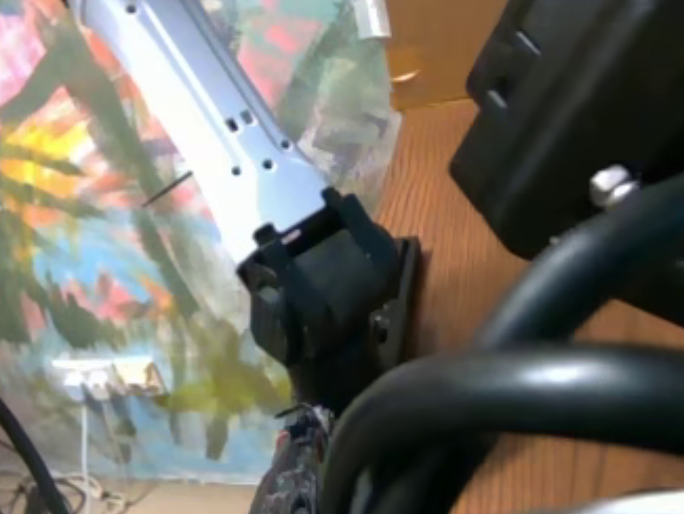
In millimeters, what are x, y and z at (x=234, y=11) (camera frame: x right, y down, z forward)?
(-149, -340, 932)

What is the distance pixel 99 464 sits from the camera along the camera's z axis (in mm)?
1600

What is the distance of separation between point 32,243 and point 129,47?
0.999 metres

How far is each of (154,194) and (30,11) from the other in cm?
33.5

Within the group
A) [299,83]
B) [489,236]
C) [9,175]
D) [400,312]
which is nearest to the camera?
[400,312]

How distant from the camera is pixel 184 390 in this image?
140.3 cm

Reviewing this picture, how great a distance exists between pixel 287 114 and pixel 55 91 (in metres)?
0.383

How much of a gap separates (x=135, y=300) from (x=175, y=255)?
0.151 m

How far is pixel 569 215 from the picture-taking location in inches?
3.82

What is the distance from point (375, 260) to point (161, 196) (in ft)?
2.694

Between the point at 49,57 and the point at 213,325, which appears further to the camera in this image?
the point at 213,325

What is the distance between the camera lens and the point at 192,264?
1212 millimetres

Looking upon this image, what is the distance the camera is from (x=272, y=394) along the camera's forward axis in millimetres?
1356

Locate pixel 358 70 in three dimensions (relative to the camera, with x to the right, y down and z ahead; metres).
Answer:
(0.024, -0.261, 0.947)

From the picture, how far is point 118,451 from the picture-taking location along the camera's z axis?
156.2 cm

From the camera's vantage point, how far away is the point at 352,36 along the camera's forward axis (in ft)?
3.023

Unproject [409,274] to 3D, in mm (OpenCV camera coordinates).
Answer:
(58, 15, 592)

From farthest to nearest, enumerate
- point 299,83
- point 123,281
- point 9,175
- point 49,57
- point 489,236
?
point 123,281
point 9,175
point 49,57
point 299,83
point 489,236

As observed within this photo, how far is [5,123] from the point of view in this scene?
1.121 meters

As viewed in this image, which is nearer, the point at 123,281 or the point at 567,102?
the point at 567,102

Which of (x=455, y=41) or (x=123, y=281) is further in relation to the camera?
(x=123, y=281)

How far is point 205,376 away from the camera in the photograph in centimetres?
136.7

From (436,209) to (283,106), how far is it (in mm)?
387
